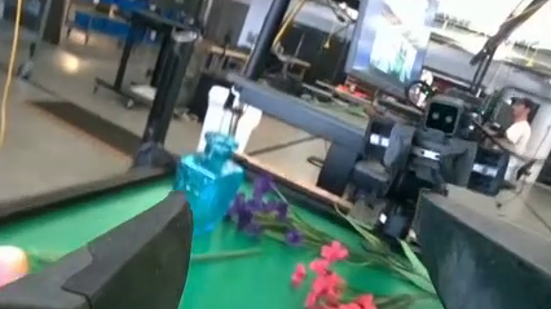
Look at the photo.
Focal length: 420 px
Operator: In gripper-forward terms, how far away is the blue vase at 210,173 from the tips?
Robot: About 0.374 m
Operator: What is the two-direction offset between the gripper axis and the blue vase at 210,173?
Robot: Left: 0.085 m, down: 0.163 m
